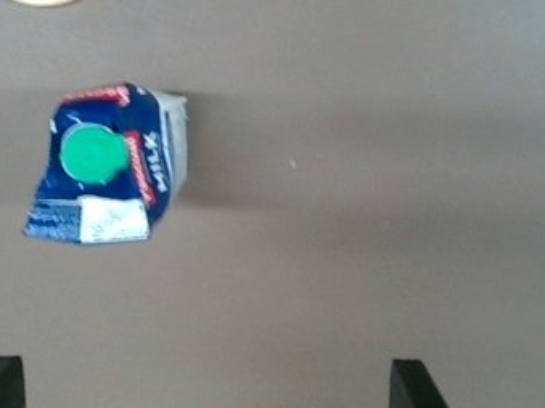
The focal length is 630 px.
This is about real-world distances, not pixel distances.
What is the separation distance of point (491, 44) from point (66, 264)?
413 millimetres

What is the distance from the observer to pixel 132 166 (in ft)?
1.13

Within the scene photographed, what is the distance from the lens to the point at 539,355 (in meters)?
0.60

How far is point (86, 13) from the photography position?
1.632ft

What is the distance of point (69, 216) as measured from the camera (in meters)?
0.34

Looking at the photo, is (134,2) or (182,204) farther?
(182,204)

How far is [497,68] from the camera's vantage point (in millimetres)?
529

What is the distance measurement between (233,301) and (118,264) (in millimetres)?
108

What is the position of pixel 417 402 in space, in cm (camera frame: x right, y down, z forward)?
(3.0, 4.1, 13.3)

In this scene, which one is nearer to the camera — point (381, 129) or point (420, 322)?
point (381, 129)

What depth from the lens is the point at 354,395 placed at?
0.59m

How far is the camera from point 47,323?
1.839 ft

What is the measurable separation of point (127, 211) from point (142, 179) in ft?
0.11

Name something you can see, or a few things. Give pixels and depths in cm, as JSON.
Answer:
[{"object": "milk", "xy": [110, 187], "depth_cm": 33.8}]

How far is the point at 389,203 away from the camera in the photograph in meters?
0.55

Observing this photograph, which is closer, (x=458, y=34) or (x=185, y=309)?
(x=458, y=34)

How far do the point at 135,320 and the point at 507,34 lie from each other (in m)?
0.41

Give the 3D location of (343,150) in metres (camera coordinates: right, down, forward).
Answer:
(0.060, -0.047, 0.538)
